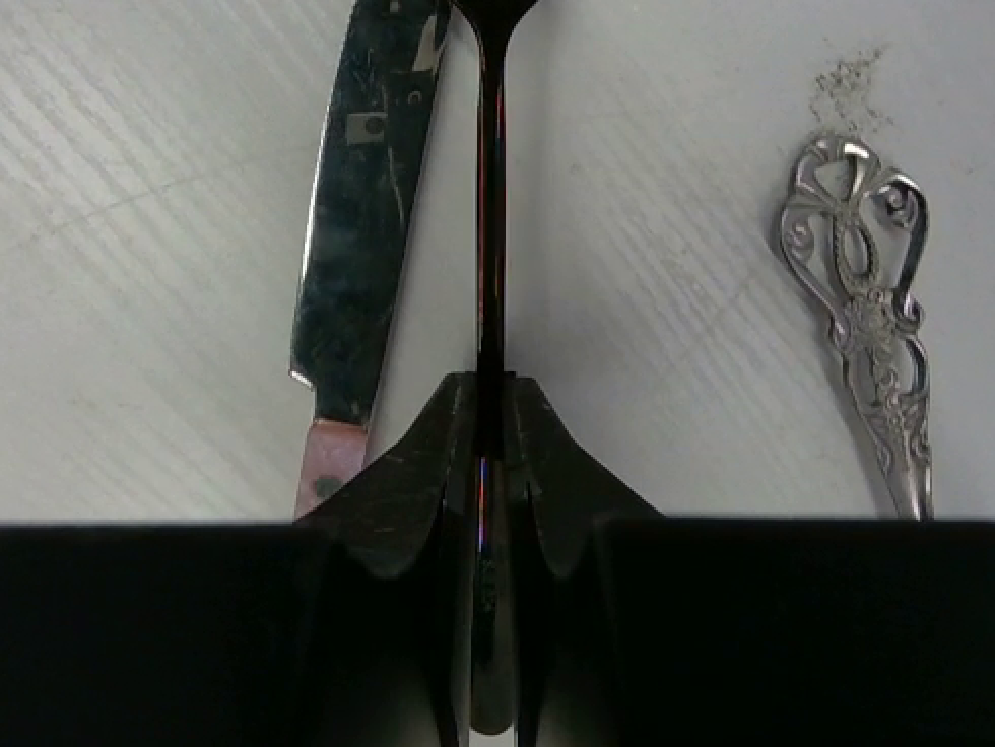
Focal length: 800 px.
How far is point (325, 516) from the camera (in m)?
0.084
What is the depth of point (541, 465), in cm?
9.8
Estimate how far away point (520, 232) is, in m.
0.144
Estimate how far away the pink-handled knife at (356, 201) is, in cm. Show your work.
Physical size ≈ 1.7 cm
Endpoints: (313, 193), (411, 211)
Size in pixels = √((411 - 313)² + (211 - 193)²) = 100 px
Distance from the camera = focal length · physical size / size in pixels = 800 · 1.7 / 100 = 13.6 cm
